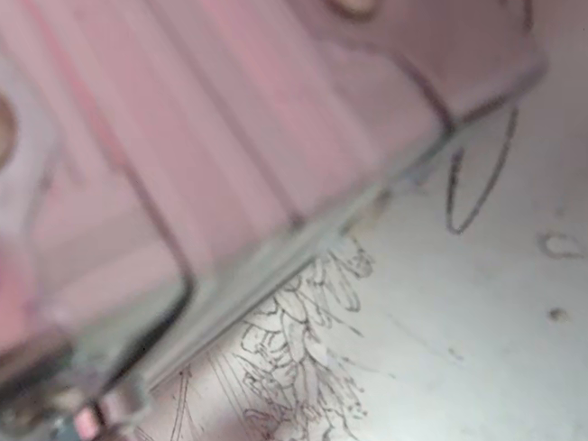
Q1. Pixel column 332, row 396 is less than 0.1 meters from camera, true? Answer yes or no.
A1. No

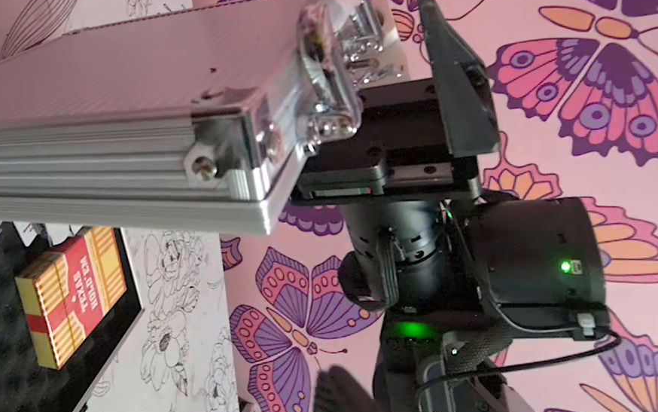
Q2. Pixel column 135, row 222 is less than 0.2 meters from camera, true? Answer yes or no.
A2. Yes

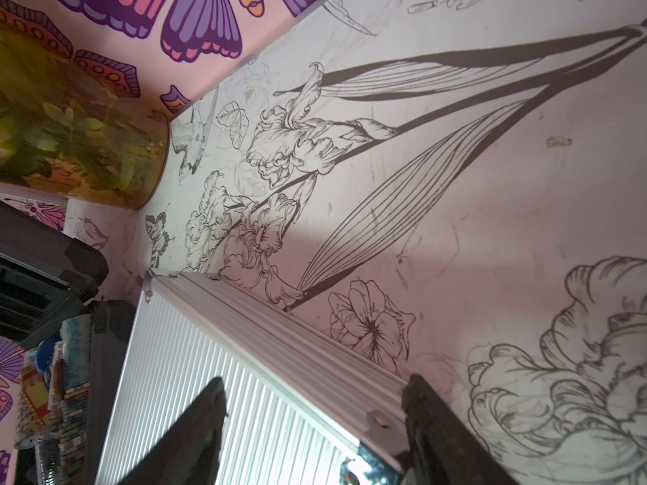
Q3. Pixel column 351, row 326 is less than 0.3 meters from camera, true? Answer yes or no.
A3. Yes

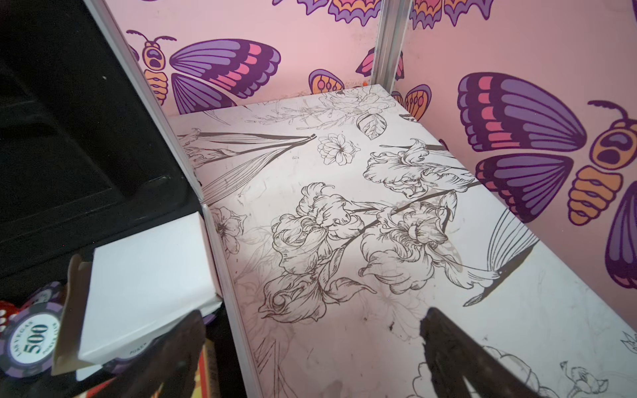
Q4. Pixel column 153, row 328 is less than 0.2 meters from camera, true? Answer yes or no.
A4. Yes

